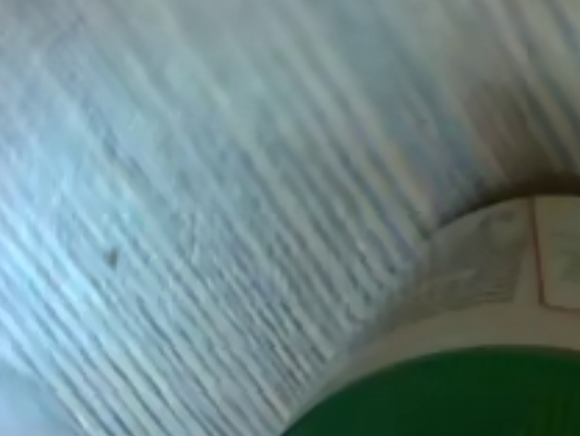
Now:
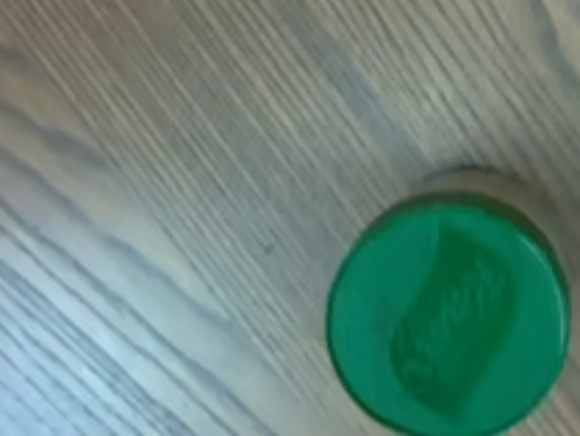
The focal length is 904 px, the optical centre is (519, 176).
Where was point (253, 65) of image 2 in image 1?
out of view
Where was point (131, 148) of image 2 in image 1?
out of view
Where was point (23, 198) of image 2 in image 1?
out of view
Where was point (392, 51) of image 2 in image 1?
out of view
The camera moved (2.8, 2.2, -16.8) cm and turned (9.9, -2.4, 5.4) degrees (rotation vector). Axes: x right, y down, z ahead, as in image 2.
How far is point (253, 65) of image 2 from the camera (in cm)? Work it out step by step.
In image 1: out of view, so can't triangulate
Estimated depth ~ 31.7 cm
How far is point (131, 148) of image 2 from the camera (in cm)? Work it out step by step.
In image 1: out of view, so can't triangulate
Estimated depth ~ 32.1 cm
